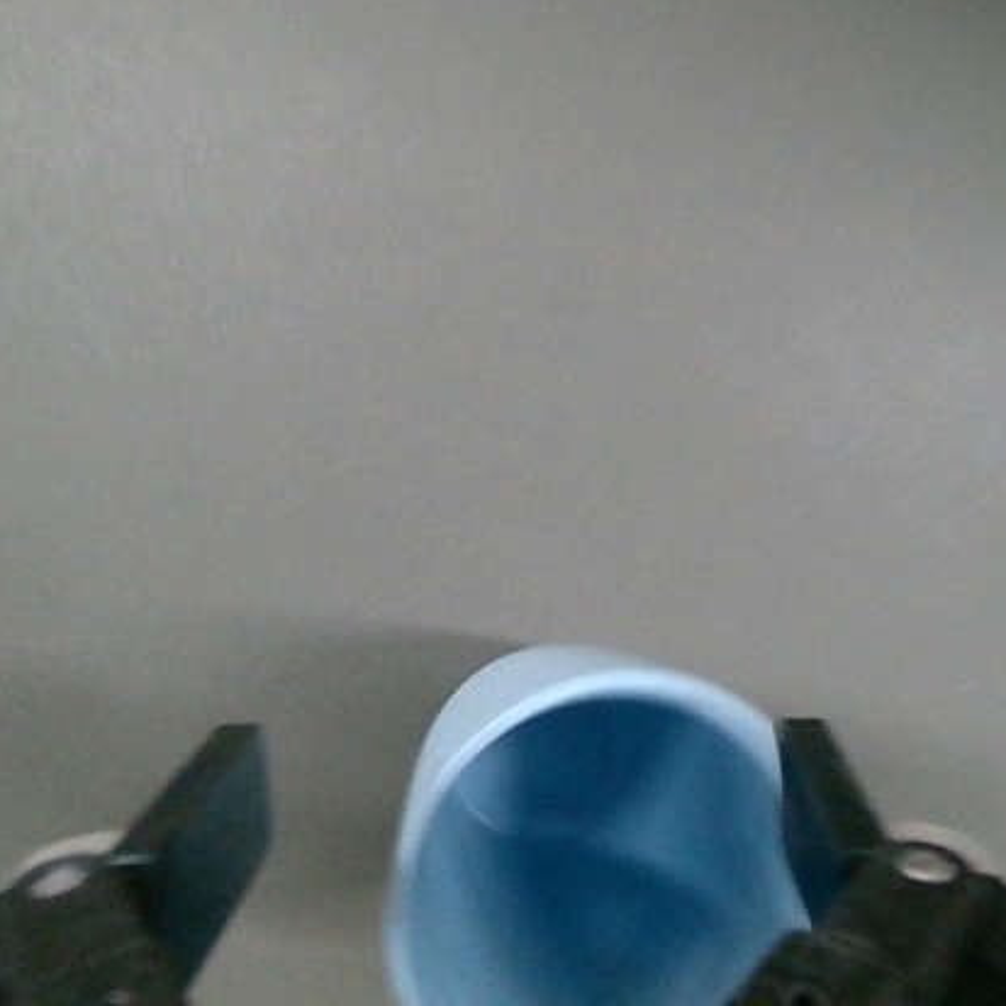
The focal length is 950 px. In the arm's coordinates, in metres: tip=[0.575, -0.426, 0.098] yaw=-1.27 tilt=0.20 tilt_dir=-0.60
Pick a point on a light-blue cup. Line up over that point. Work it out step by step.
Light-blue cup: at (590, 848)
Going straight down, the gripper lands at: (503, 710)
Gap right in the image ≈ 0.024 m
Gap up in the image ≈ -0.044 m
Image right, in the arm's axes = (cos(yaw), sin(yaw)) = (cos(-1.27), sin(-1.27)) = (0.296, -0.955)
Image up, in the arm's axes = (-sin(yaw), cos(yaw)) = (0.955, 0.296)
Move = gap right × image right + gap up × image up = 0.024 × (0.296, -0.955) + (-0.044) × (0.955, 0.296) = (-0.035, -0.036) m
Target = tip + move = (0.575, -0.426) + (-0.035, -0.036) = (0.540, -0.462) m
Distance to move = √((-0.035)² + (-0.036)²) = 0.050 m
Lined up before moving (within 0.02 m)? 0.050 ≥ 0.02, so no
